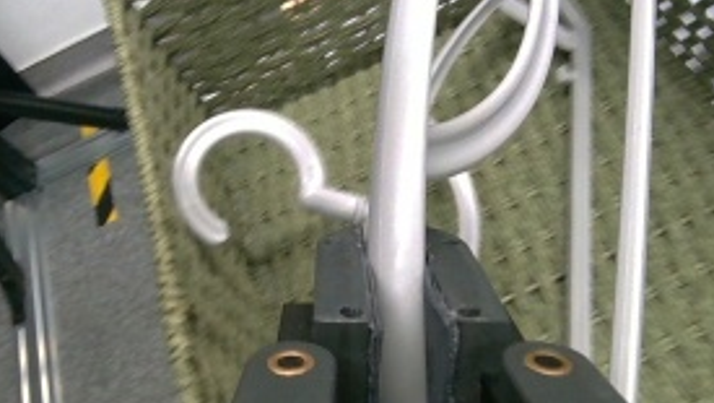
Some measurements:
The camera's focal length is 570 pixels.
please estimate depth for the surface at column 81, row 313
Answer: 106.9 centimetres
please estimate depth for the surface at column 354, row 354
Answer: 8.0 centimetres
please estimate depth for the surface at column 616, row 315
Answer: 24.9 centimetres
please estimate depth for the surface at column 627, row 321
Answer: 24.5 centimetres
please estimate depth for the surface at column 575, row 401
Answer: 6.6 centimetres
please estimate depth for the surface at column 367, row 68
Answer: 36.2 centimetres
